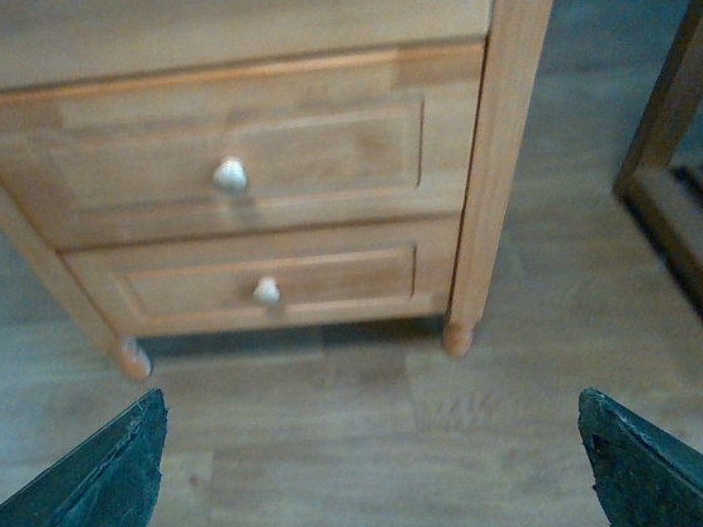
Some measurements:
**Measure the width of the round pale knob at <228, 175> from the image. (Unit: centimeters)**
2.5 cm

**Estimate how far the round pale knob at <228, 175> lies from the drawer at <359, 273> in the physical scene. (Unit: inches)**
7.0 in

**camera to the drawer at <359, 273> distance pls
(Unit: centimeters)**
50.9 cm

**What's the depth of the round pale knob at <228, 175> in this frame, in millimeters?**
390 mm

